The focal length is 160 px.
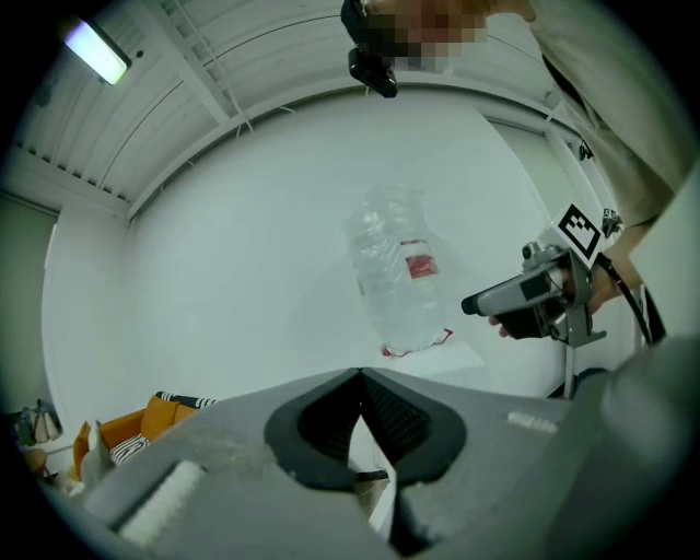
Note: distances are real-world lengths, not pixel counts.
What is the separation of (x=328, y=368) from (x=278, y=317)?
0.345 meters

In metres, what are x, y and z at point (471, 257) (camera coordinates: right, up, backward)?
(0.542, 0.115, -0.659)

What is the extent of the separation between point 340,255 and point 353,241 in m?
0.282

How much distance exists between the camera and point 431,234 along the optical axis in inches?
27.57

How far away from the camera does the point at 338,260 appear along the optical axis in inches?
29.69

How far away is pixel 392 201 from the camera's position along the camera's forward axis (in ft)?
1.405

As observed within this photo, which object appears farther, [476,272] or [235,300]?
[235,300]

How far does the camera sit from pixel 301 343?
74.2 cm

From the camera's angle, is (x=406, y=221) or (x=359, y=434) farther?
(x=359, y=434)

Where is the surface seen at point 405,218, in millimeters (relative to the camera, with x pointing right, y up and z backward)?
(141, 176, -423)

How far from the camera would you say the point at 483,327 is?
0.621 m

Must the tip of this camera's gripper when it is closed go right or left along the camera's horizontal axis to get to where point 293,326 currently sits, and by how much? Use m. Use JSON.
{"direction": "left", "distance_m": 0.295}

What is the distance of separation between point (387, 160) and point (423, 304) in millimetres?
807

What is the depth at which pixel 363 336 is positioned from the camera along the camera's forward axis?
702 mm

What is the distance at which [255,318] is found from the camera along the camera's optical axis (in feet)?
2.584

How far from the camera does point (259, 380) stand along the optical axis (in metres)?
0.752

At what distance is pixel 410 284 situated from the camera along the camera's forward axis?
1.328ft

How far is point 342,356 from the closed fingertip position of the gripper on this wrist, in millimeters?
659

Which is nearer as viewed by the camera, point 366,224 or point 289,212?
point 366,224

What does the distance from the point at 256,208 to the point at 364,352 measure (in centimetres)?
98.7

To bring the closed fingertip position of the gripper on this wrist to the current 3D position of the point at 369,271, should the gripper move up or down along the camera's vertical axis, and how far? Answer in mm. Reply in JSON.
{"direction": "up", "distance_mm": 83}

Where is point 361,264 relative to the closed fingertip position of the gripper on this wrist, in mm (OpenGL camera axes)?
(15, 106, -357)

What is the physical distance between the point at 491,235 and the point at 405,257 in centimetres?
62.7

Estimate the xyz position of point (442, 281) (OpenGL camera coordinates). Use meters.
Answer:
(0.390, 0.004, -0.674)

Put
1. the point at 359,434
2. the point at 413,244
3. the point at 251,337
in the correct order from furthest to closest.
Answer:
the point at 251,337
the point at 359,434
the point at 413,244

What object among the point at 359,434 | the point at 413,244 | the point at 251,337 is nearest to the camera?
the point at 413,244

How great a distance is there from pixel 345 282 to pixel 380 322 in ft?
1.064
